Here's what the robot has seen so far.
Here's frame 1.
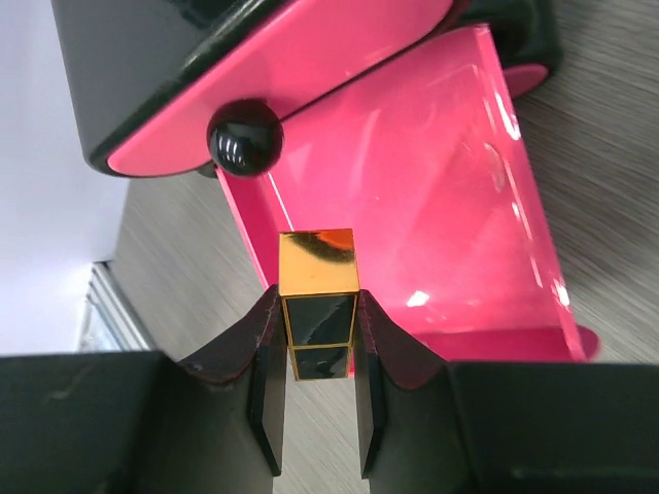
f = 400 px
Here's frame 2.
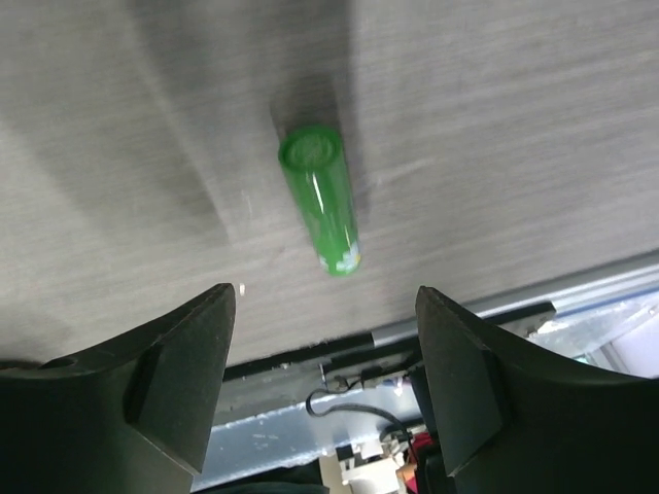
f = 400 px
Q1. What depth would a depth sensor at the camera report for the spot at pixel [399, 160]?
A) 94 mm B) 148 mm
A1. B)

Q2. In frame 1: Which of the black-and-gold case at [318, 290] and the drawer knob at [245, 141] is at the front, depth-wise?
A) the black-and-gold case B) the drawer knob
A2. A)

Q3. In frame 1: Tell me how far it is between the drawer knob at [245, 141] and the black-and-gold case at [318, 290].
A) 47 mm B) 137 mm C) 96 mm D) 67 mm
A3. D)

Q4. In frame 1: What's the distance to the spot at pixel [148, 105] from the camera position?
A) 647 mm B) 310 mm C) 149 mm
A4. C)

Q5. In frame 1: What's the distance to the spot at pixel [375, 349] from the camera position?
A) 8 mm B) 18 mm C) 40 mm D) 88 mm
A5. D)

